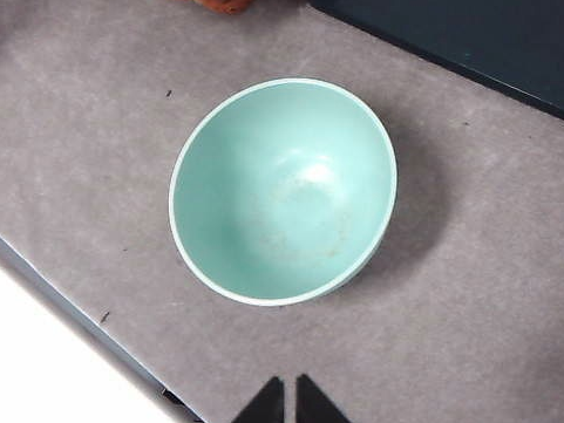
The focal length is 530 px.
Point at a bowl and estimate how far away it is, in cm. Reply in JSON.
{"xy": [282, 197], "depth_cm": 32.0}
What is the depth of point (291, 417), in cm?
29.2
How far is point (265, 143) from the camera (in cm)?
30.4
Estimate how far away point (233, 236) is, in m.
0.306
